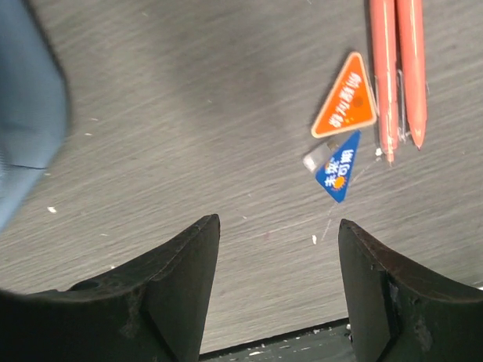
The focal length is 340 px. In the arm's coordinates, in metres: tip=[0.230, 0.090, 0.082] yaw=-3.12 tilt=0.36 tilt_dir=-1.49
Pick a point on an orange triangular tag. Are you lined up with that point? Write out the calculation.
Orange triangular tag: pixel (347, 114)
Where the gripper would land: (281, 156)
Error right in the image ~ 0.037 m
Error up in the image ~ 0.032 m
Image right, in the arm's axes = (cos(yaw), sin(yaw)) = (cos(-3.12), sin(-3.12)) = (-1.000, -0.022)
Image up, in the arm's axes = (-sin(yaw), cos(yaw)) = (0.022, -1.000)
Move = error right * image right + error up * image up = 0.037 * (-1.000, -0.022) + 0.032 * (0.022, -1.000) = (-0.036, -0.033) m
Target = tip + move = (0.230, 0.090) + (-0.036, -0.033) = (0.194, 0.057) m
Length of the move = sqrt((-0.036)**2 + (-0.033)**2) = 0.049 m
Lined up (within 0.02 m)? 0.049 >= 0.02, so no
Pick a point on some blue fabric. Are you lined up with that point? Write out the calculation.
Blue fabric: pixel (9, 101)
Where the gripper would land: (281, 156)
Error right in the image ~ -0.130 m
Error up in the image ~ 0.044 m
Image right, in the arm's axes = (cos(yaw), sin(yaw)) = (cos(-3.12), sin(-3.12)) = (-1.000, -0.022)
Image up, in the arm's axes = (-sin(yaw), cos(yaw)) = (0.022, -1.000)
Move = error right * image right + error up * image up = -0.130 * (-1.000, -0.022) + 0.044 * (0.022, -1.000) = (0.131, -0.041) m
Target = tip + move = (0.230, 0.090) + (0.131, -0.041) = (0.361, 0.049) m
Length of the move = sqrt(0.131**2 + (-0.041)**2) = 0.137 m
Lined up (within 0.02 m)? 0.137 >= 0.02, so no
